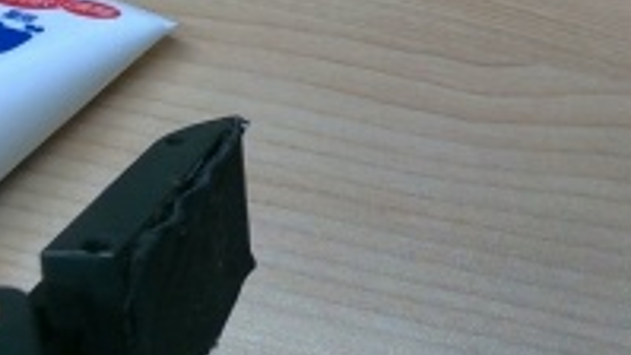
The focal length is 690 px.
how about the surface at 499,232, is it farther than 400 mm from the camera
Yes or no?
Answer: No.
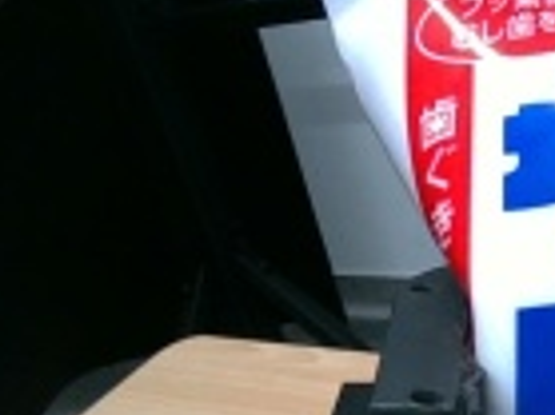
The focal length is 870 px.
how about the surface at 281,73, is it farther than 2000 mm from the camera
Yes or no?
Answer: No.
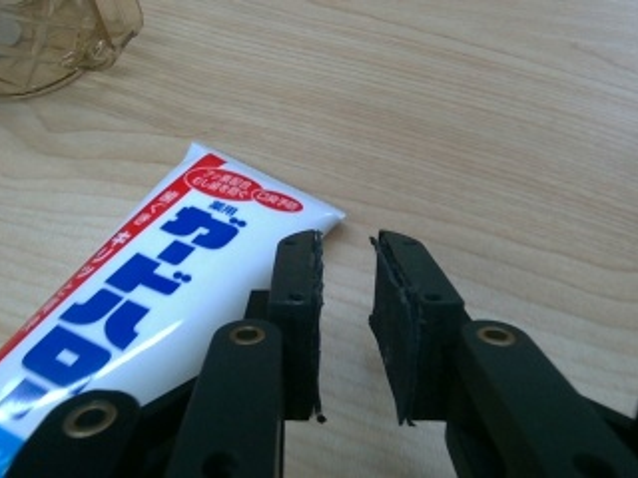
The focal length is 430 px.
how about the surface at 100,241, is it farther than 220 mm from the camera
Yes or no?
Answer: No.
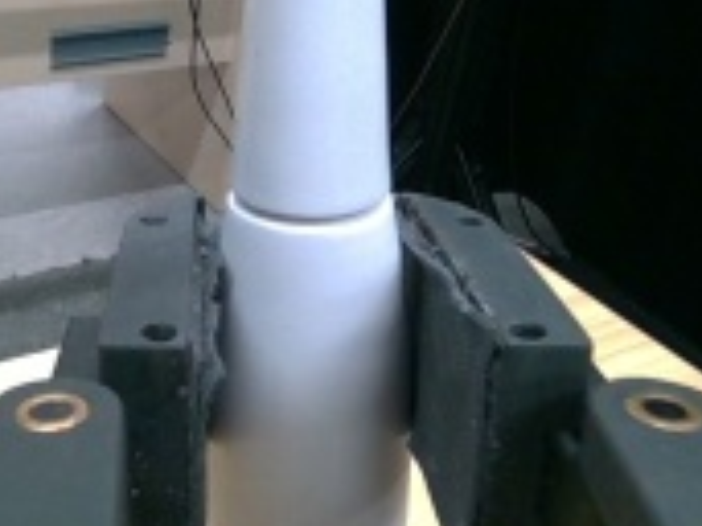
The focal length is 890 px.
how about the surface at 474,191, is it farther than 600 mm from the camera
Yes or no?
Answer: Yes.
